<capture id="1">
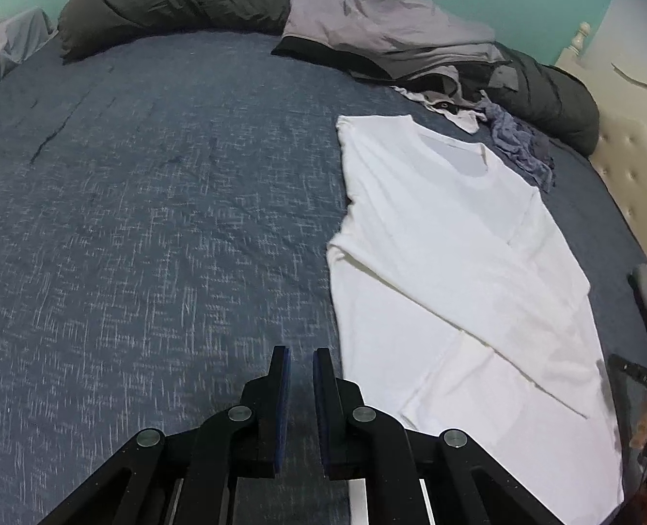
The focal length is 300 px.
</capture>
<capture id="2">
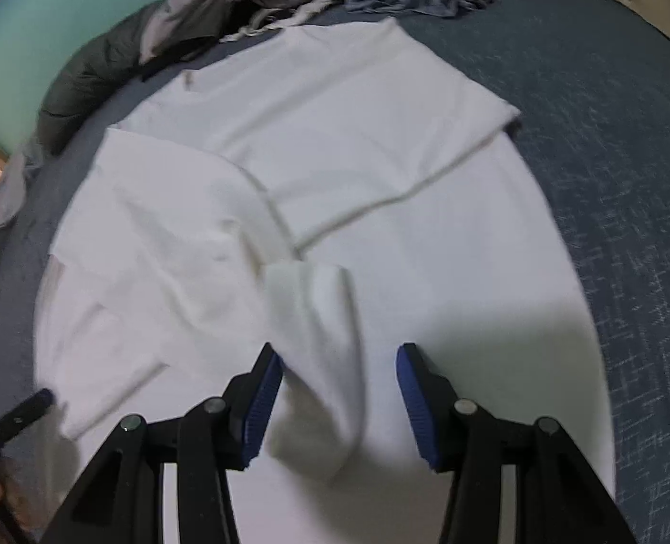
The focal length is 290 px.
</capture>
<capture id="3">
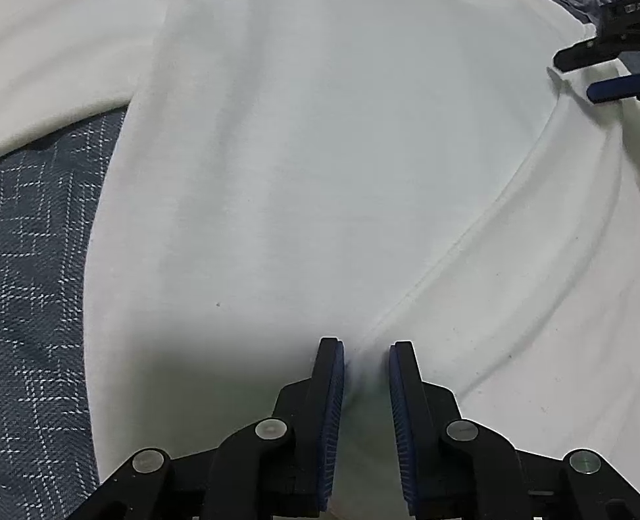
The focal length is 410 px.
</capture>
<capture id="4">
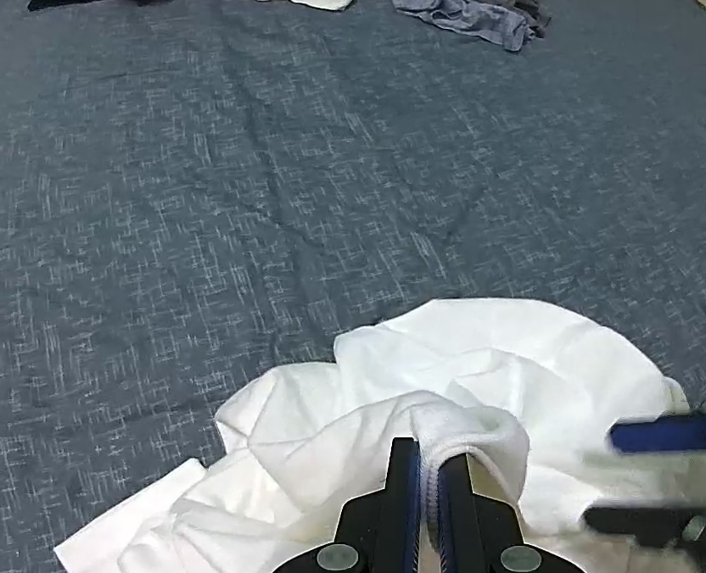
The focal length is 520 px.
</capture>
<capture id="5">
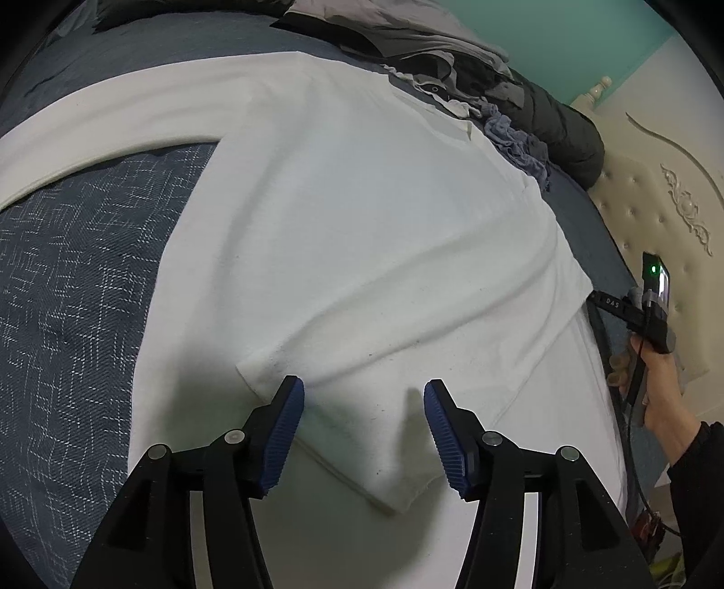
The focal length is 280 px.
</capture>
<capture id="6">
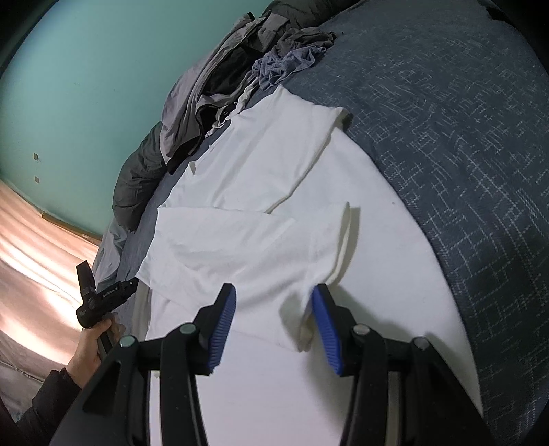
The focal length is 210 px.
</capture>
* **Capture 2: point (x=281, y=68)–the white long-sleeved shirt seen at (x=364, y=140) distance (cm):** 17.4
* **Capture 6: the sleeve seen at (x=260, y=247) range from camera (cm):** 17.6
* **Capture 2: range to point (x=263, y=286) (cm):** 13.8
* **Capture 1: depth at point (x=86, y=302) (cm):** 17.4
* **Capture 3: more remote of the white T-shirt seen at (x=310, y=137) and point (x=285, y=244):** white T-shirt seen at (x=310, y=137)
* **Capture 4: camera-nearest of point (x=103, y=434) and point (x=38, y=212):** point (x=103, y=434)
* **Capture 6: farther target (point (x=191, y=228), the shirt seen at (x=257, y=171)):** point (x=191, y=228)
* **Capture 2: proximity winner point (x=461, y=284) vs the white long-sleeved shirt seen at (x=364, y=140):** point (x=461, y=284)
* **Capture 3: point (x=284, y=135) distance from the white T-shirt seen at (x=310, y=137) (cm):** 1.0
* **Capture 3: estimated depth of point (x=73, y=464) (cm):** 8.8
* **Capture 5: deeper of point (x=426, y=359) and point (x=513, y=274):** point (x=513, y=274)
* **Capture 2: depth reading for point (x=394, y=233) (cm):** 13.8
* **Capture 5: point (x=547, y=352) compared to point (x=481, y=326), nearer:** point (x=481, y=326)
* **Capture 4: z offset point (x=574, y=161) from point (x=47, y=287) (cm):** 15.0
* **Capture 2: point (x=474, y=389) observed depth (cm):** 10.1
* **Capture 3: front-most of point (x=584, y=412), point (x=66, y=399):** point (x=66, y=399)
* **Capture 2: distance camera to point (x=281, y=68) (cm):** 24.9
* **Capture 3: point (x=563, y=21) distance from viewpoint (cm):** 32.6
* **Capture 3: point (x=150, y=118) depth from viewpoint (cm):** 13.5
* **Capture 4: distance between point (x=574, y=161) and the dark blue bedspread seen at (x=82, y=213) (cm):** 44.9
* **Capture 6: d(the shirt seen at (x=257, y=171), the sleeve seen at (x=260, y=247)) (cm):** 10.5
